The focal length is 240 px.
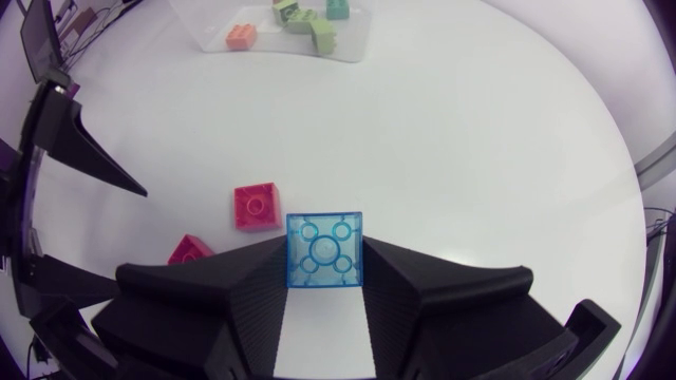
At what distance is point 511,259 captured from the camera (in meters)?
0.163

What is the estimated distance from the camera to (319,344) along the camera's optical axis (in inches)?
5.88

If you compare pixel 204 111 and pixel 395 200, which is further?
pixel 204 111

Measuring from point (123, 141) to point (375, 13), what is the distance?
401mm

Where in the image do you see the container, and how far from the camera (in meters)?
(206, 42), 0.272 meters

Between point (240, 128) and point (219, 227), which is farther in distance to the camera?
point (240, 128)

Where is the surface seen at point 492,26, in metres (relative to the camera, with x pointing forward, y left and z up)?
(0.300, -0.304, 0.280)

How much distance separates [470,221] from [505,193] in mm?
54

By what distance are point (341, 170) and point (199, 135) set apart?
0.152 meters

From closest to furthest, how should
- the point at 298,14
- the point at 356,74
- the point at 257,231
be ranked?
the point at 257,231 → the point at 356,74 → the point at 298,14

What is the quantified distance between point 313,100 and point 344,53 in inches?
3.21

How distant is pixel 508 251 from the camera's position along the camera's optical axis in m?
0.166

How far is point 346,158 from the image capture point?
0.205 metres

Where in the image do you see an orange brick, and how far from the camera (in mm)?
(242, 34), 247 mm

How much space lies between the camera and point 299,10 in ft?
0.865

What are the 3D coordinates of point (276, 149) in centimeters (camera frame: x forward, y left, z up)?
(21.1, 4.7, 2.6)

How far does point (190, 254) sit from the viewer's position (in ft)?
0.521

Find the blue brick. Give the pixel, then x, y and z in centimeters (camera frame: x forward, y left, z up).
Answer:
(324, 250), at (9.6, 0.1, -3.0)

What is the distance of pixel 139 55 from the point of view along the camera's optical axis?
305 millimetres

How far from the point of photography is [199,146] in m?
0.217
